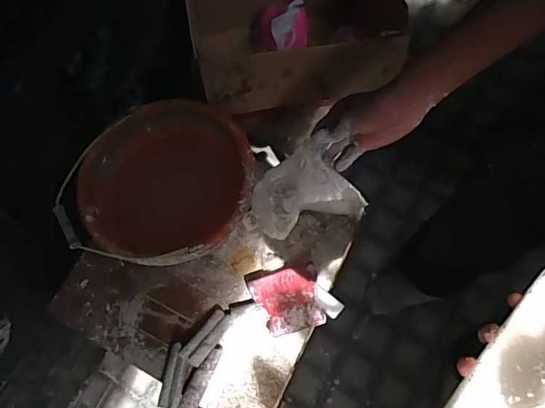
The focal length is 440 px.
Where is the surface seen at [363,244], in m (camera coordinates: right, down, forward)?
(0.254, 0.113, 1.250)

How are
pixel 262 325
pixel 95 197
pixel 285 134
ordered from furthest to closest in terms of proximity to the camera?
pixel 285 134
pixel 262 325
pixel 95 197

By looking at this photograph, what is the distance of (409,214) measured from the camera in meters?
1.259

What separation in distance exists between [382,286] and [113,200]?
0.775 m

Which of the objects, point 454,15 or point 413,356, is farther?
point 413,356

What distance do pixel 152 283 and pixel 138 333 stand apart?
0.091m

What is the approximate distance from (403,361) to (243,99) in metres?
0.776

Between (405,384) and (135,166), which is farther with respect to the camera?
(405,384)

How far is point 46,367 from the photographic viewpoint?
37.90 inches

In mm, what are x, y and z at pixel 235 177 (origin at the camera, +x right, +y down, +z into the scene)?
(-62, -44, 730)

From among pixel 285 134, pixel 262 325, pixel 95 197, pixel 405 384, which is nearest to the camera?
pixel 95 197

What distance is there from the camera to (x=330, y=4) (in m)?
0.859

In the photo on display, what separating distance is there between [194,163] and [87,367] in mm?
658

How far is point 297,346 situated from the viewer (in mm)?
751

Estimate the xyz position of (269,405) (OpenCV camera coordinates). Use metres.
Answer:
(-0.006, 0.328, 0.721)

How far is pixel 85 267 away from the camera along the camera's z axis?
2.642 feet

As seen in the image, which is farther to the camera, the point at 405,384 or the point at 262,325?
the point at 405,384

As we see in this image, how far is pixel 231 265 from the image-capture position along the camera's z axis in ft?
2.658

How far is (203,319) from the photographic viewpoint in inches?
30.48

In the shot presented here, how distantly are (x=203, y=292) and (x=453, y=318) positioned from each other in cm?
67.1

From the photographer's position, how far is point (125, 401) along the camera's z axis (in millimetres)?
1111

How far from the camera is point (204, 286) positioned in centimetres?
79.6

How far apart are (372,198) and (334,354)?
455mm
